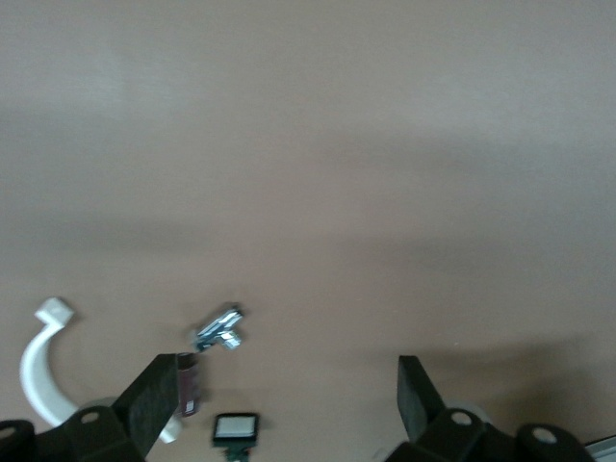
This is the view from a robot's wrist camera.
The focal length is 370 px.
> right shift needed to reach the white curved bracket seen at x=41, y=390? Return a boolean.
false
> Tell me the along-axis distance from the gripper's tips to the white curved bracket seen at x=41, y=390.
~21.8 cm
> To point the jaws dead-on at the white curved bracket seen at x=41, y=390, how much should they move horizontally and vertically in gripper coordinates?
left 27.6 cm; down 12.2 cm
